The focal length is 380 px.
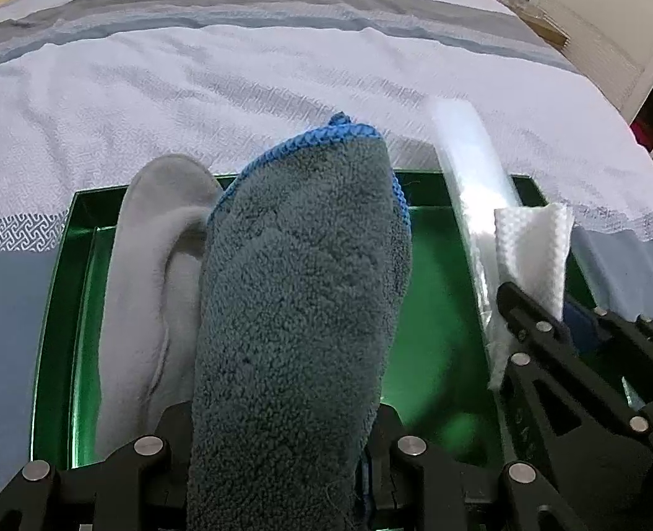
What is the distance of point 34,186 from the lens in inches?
8.14

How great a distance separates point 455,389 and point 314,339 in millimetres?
137

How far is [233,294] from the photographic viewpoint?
80 mm

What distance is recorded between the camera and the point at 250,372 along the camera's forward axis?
71mm

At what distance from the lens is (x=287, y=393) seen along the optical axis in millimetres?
70

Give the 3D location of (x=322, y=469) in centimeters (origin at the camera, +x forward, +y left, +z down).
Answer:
(6.6, 0.0, 3.9)

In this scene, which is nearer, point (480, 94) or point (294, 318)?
point (294, 318)

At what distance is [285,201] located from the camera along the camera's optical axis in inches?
3.49

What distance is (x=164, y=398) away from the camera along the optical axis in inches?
5.01

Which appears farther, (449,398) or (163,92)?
(163,92)

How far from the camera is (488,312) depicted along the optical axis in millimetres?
184

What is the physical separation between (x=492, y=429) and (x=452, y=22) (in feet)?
1.94

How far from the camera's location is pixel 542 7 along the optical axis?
109.6cm

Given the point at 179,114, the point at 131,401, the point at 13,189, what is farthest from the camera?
the point at 179,114

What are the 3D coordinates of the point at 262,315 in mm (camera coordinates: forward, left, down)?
(76, 13, 10)

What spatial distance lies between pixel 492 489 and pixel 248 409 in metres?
0.06

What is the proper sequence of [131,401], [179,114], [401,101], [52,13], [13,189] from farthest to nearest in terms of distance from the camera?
1. [52,13]
2. [401,101]
3. [179,114]
4. [13,189]
5. [131,401]

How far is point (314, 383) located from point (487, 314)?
0.14 m

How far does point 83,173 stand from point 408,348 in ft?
0.78

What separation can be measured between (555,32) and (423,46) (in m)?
1.10

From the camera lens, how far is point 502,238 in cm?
18.5

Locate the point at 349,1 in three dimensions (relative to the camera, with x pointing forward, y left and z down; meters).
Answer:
(0.489, -0.049, -0.405)

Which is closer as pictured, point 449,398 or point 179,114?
point 449,398
